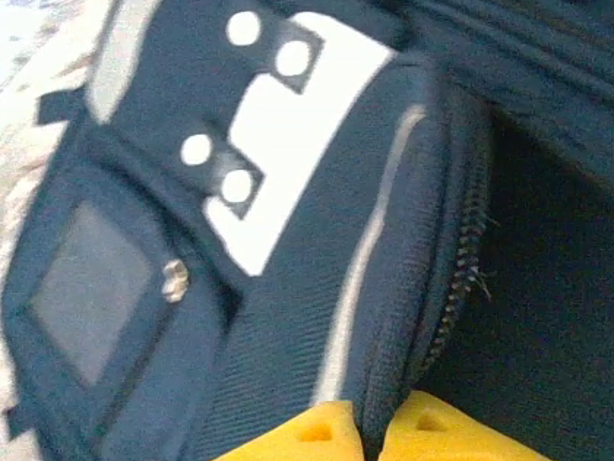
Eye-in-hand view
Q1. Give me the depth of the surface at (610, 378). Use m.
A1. ~0.148 meters.

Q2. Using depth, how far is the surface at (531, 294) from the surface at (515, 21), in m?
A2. ~0.081 meters.

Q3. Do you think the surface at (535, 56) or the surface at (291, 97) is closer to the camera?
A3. The surface at (535, 56).

